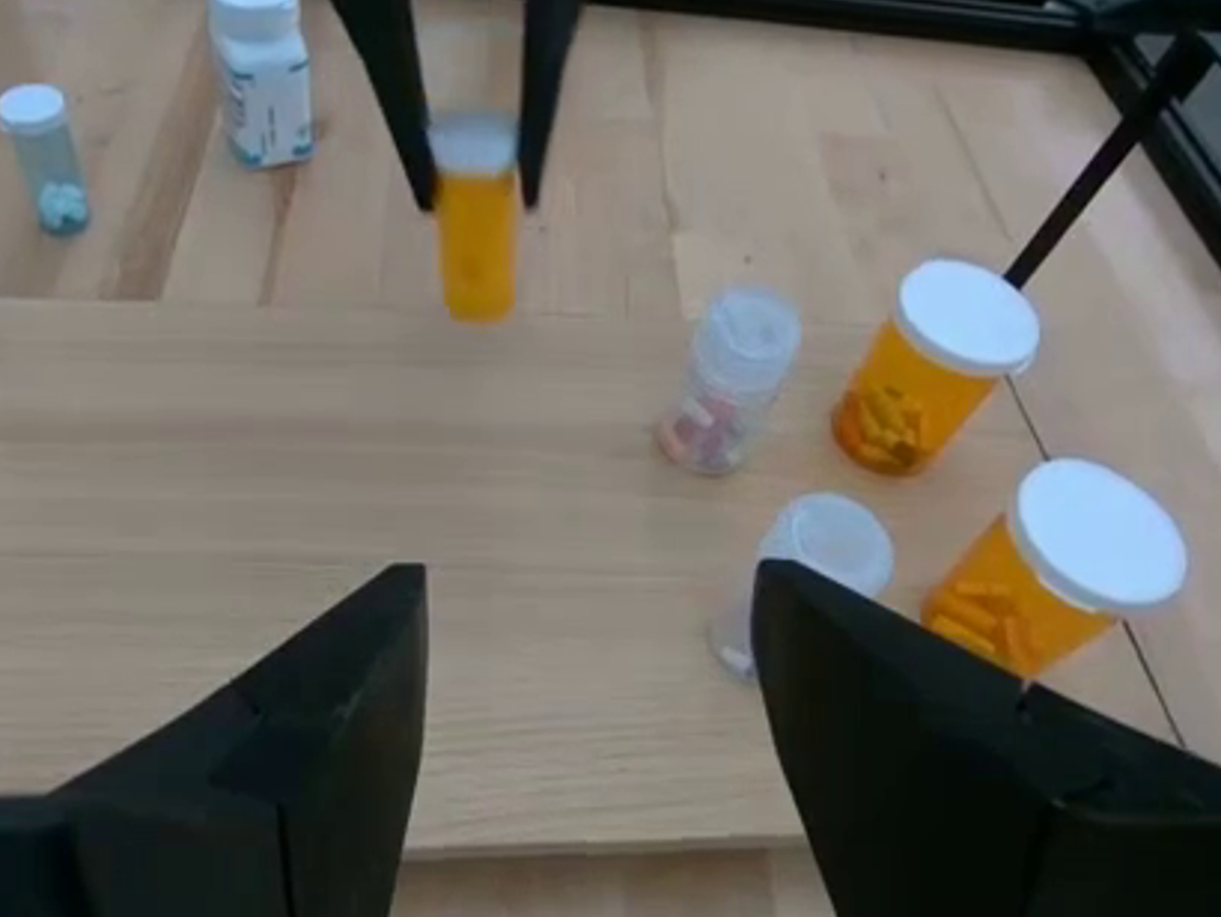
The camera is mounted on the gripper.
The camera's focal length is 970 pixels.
Any idea how wide the orange bottle is? I need it in cm. Roughly is fine. Don't use digits. -> two centimetres
Depth reading at the orange bottle? I need it in cm. Roughly is fine. Don't use digits. -> twenty-seven centimetres
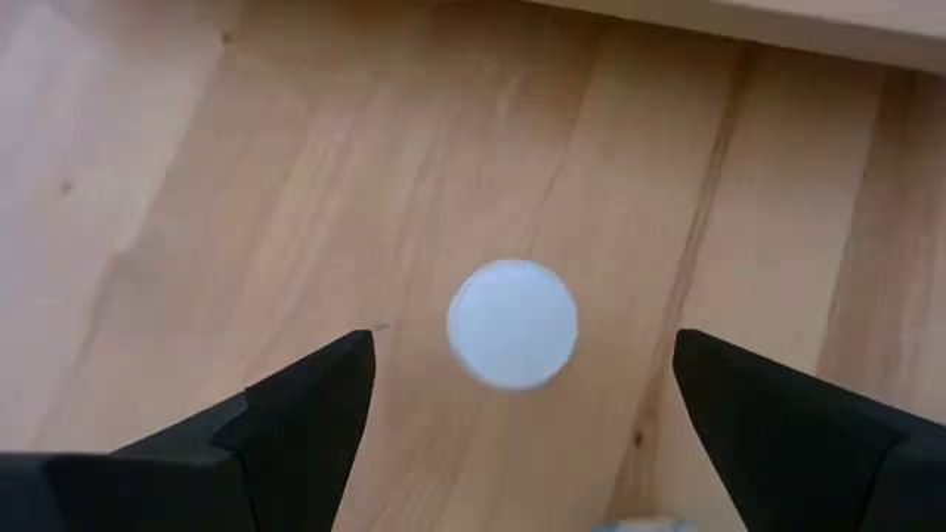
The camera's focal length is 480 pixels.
Any idea how wide the white-capped bottle is? I need it in cm. Roughly is fine. Don't use digits. -> three centimetres
Depth reading at the white-capped bottle? I need it in cm. Roughly is fine. Don't use digits. -> ten centimetres
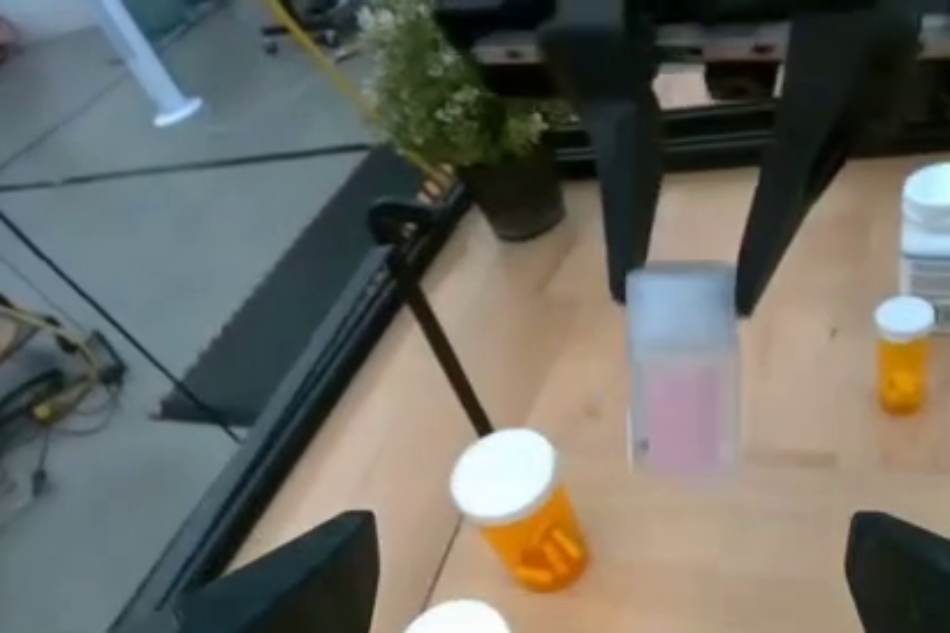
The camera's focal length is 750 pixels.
Any idea how wide the held bottle is? I need it in cm. Roughly is fine. Don't use digits. -> three centimetres
Depth reading at the held bottle? I need it in cm. Roughly is fine. Don't use digits. -> twenty-one centimetres
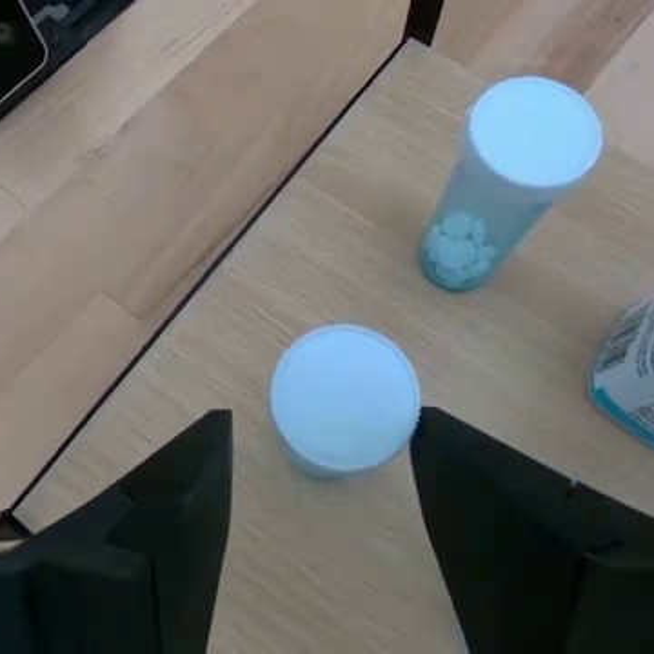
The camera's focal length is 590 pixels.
Depth reading at the small pale blue bottle? I need it in cm. Roughly is fine. Don't use digits. -> ten centimetres
